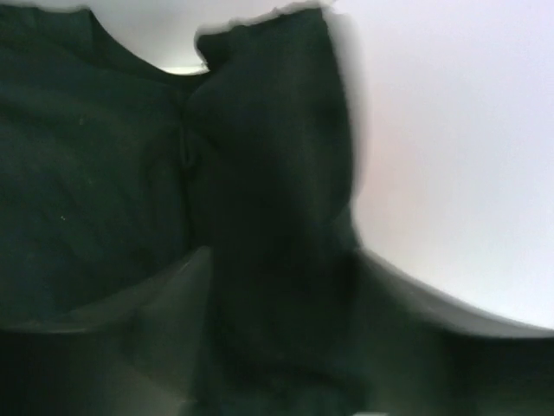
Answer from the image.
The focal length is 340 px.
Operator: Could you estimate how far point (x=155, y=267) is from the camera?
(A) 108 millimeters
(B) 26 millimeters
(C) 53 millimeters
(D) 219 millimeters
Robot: D
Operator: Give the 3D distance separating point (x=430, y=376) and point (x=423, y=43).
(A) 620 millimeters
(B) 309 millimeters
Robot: B
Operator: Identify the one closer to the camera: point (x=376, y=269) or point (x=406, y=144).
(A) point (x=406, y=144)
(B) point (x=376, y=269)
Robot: B
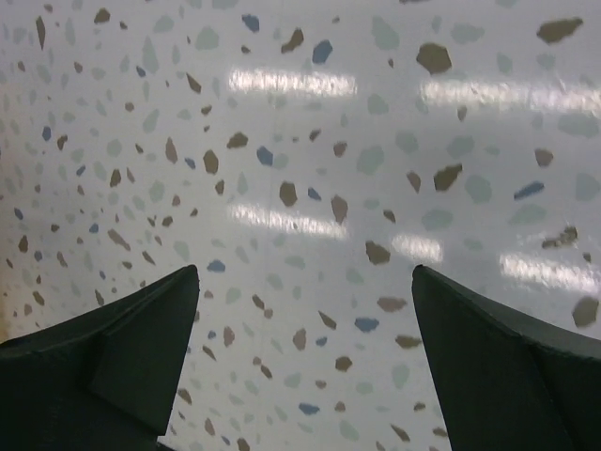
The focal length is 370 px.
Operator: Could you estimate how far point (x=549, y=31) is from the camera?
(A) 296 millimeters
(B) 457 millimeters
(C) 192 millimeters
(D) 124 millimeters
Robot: C
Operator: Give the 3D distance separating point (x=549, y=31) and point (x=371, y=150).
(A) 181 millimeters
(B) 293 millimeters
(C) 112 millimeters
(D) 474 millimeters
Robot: C
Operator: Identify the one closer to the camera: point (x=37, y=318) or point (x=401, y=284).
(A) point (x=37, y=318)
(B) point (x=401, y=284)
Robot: B
